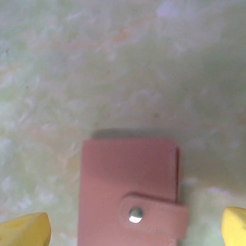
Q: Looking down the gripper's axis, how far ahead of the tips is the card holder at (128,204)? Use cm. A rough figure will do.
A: 5
